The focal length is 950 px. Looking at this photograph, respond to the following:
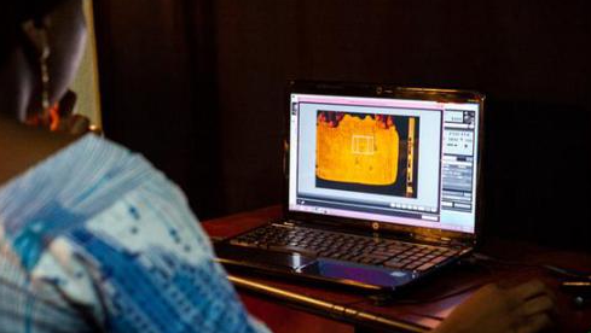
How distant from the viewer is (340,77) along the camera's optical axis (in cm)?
211

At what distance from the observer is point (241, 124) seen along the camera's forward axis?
7.71 feet

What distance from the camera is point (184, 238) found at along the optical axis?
2.17 feet

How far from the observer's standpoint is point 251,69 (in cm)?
228

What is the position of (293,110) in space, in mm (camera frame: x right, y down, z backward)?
(-5, -114, -1935)

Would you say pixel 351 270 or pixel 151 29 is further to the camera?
pixel 151 29

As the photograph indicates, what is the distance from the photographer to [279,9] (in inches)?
86.1

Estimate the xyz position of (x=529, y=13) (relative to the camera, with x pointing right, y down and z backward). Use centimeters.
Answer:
(44, -29, -180)

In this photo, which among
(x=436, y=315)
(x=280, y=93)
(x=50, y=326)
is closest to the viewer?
(x=50, y=326)

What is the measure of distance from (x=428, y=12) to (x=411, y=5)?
43 mm

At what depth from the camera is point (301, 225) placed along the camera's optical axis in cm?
195

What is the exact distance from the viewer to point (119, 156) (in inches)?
26.1

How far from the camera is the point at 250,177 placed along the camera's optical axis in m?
2.36

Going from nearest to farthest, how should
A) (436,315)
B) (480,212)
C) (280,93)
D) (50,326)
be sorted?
(50,326) < (436,315) < (480,212) < (280,93)

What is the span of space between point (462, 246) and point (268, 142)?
0.70 meters

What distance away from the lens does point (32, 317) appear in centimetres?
62

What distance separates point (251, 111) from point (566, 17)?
33.0 inches

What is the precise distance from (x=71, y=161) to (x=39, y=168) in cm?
2

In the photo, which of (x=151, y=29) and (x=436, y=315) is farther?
(x=151, y=29)

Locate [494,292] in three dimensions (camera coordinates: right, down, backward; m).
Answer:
(0.28, 0.18, -1.33)

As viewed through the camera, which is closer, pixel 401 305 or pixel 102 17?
pixel 401 305

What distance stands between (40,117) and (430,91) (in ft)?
3.55

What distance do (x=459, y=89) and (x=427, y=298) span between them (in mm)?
414
